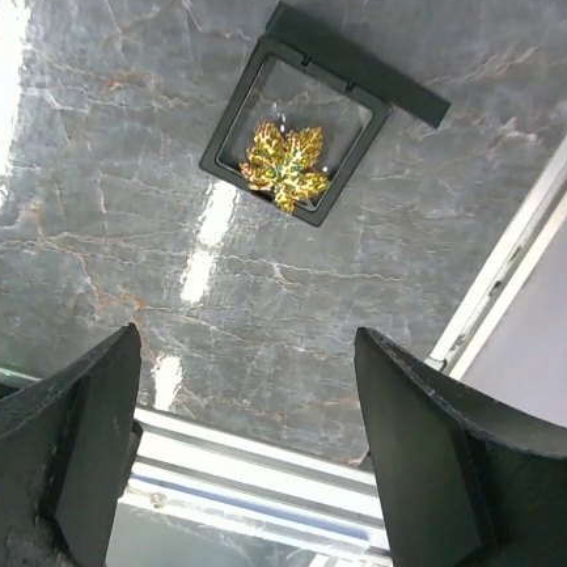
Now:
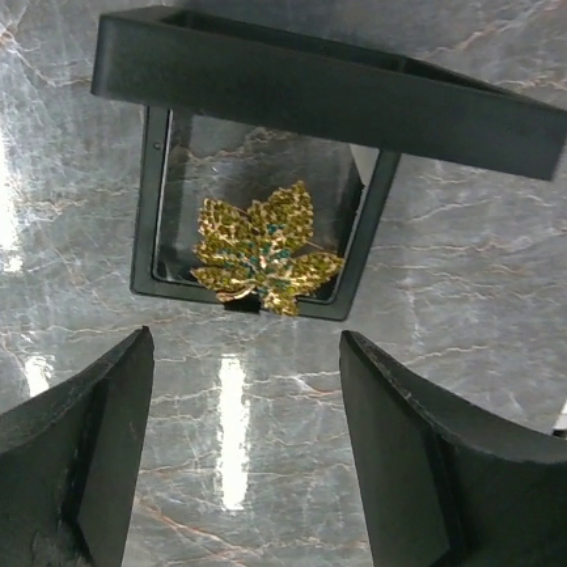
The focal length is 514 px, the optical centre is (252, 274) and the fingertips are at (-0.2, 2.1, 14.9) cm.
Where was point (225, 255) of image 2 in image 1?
[263, 158]
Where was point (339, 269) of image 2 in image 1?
[325, 190]
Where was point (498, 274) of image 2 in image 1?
[416, 230]
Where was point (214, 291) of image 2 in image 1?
[248, 181]
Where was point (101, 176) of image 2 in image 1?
[205, 91]
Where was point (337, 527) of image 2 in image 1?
[265, 395]
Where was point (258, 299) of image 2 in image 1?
[272, 194]
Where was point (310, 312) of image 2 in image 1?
[299, 214]
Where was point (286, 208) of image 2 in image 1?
[307, 140]
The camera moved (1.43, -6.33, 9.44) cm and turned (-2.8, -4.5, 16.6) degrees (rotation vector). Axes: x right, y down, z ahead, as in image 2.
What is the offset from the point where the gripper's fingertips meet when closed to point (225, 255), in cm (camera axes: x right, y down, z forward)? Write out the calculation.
In image 1: (263, 158)
Lens distortion: small
With the camera's turn undone = (263, 158) rotated by (2.8, 4.5, -16.6) degrees = (266, 127)
Disparity in y = 127 − 255 = -128 px
Pixels from centre = 127 − 274 = -147 px
Depth = (focal length × move down − pixels from centre × move ahead) ÷ disparity = (514 × (-6.33) − (-147) × 9.44) ÷ (-128) = (-3253.62 − (-1387.68)) ÷ (-128) = -1865.94 ÷ (-128) = 14.6 cm
Right of the camera = (x − centre x) × depth ÷ focal length = (225 − 252) × 14.6 ÷ 514 = -0.8 cm
Down from the camera = (y − centre y) × depth ÷ focal length = (255 − 274) × 14.6 ÷ 514 = -0.5 cm
From the fingertips = (right, down, depth) − fingertips = (-0.8, -0.5, 14.6) − (-0.2, 2.1, 14.9) = (-0.6, -2.6, -0.3) cm
Between the fingers? no
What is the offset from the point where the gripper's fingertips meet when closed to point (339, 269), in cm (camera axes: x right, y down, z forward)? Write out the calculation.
In image 1: (325, 190)
Lens distortion: small
With the camera's turn undone = (325, 190) rotated by (2.8, 4.5, -16.6) degrees = (336, 139)
Disparity in y = 139 − 269 = -130 px
Pixels from centre = 139 − 274 = -135 px
Depth = (focal length × move down − pixels from centre × move ahead) ÷ disparity = (514 × (-6.33) − (-135) × 9.44) ÷ (-130) = (-3253.62 − (-1274.4)) ÷ (-130) = -1979.22 ÷ (-130) = 15.2 cm
Right of the camera = (x − centre x) × depth ÷ focal length = (339 − 252) × 15.2 ÷ 514 = 2.6 cm
Down from the camera = (y − centre y) × depth ÷ focal length = (269 − 274) × 15.2 ÷ 514 = -0.1 cm
From the fingertips = (right, down, depth) − fingertips = (2.6, -0.1, 15.2) − (-0.2, 2.1, 14.9) = (2.8, -2.2, 0.3) cm
Between the fingers? no
